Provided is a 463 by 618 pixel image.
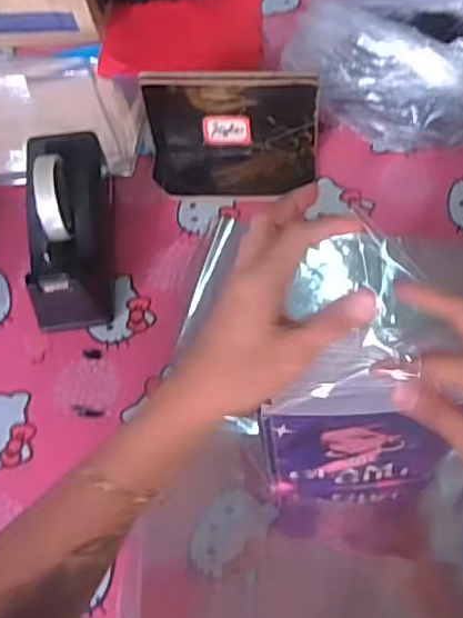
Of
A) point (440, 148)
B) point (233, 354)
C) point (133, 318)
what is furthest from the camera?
point (440, 148)

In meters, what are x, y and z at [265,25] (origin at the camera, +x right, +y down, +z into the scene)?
(0.051, -0.417, 0.938)

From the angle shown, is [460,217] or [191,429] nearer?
[191,429]

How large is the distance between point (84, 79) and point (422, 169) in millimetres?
483

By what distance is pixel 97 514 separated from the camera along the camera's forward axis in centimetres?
38.3

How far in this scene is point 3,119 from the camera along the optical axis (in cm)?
111.1

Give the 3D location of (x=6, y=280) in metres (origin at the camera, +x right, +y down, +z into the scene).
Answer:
(-0.256, -0.033, 0.756)

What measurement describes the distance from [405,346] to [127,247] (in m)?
0.447

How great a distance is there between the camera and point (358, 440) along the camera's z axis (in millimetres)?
482

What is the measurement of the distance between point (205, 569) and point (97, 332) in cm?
26.9

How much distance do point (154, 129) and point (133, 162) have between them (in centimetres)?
6.6

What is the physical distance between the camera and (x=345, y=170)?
0.789 m

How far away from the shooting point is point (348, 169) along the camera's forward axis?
790 mm

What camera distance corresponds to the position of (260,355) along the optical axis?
0.369m

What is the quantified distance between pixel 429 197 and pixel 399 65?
0.156 m

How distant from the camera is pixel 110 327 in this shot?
0.711m

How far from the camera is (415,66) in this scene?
0.696 m

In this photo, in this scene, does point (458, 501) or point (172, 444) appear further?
point (458, 501)

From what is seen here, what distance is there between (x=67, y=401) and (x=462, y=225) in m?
0.479

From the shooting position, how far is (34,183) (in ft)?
2.163

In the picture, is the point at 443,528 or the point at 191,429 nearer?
the point at 191,429

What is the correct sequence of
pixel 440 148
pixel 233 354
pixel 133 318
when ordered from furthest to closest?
pixel 440 148
pixel 133 318
pixel 233 354

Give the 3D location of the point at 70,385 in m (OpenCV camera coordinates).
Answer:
(-0.165, 0.078, 0.683)
